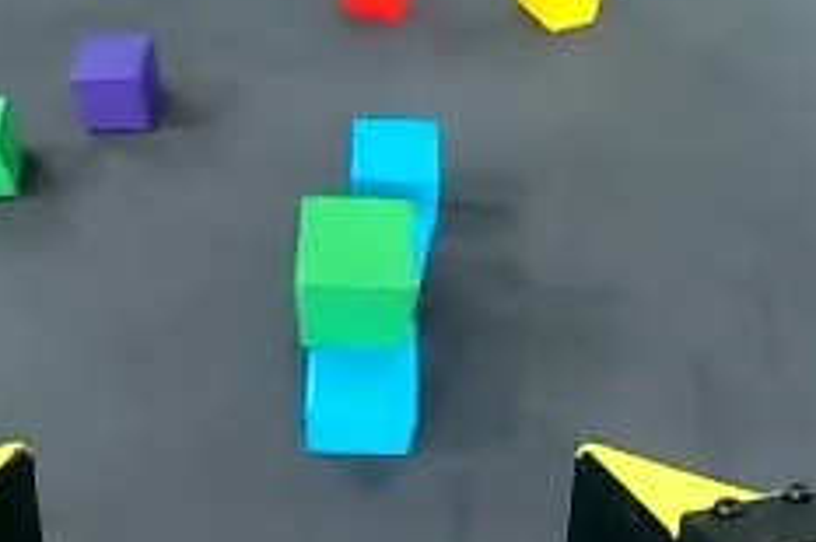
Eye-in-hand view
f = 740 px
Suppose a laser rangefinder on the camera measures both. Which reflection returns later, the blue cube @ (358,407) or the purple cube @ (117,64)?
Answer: The purple cube
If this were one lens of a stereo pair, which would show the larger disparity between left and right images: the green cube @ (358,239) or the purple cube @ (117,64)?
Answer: The green cube
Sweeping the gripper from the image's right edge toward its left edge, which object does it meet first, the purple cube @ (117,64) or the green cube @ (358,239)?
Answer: The green cube
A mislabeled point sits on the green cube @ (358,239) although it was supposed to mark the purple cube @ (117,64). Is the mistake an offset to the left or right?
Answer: Right
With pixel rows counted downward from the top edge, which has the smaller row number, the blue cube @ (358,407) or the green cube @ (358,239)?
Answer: The green cube
